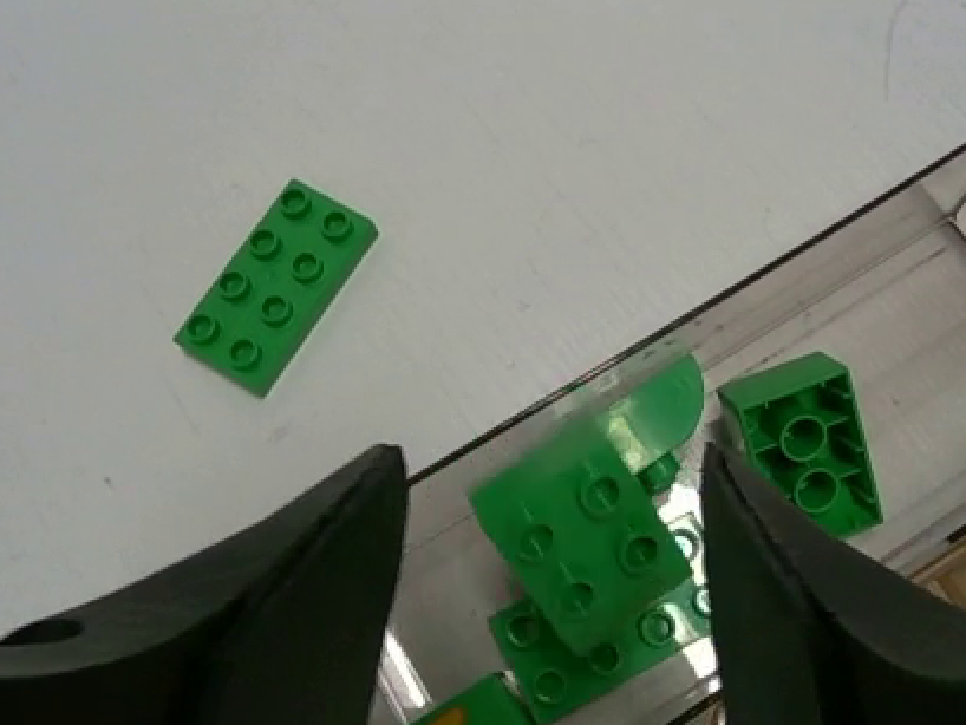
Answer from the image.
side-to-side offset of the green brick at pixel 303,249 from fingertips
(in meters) left by 0.084
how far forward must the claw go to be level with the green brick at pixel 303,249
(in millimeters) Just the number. 128
